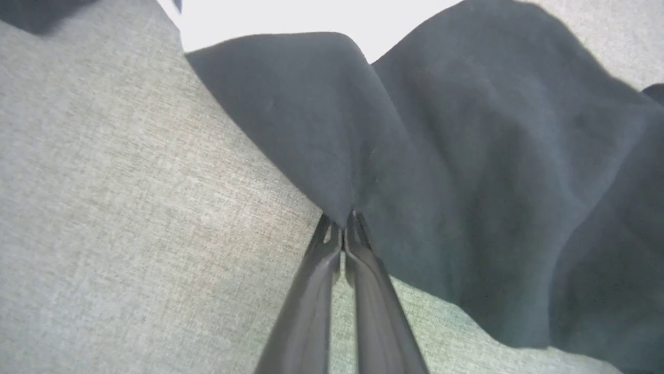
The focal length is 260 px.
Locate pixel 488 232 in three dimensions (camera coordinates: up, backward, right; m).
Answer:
(-0.017, -0.094, 0.059)

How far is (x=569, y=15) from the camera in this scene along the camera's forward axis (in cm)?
13.2

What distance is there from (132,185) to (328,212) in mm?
82

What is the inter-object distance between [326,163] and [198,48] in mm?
71

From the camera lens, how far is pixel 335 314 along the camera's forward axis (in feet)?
0.336

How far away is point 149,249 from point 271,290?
52mm

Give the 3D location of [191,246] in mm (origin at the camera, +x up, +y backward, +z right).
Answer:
(-25, -102, -56)

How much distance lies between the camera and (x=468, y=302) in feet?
0.320

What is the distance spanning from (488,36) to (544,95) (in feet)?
0.109

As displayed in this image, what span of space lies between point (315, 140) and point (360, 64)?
35 millimetres

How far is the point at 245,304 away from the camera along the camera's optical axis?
0.334ft

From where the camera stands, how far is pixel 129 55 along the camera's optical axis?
109 millimetres

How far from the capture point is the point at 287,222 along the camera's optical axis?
10.5 cm

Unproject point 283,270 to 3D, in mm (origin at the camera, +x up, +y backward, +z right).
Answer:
(-34, -104, -19)

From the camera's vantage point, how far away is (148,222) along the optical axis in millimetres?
102

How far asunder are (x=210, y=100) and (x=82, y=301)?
3.86 inches

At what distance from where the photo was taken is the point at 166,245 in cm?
10.2

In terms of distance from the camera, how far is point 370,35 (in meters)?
0.107
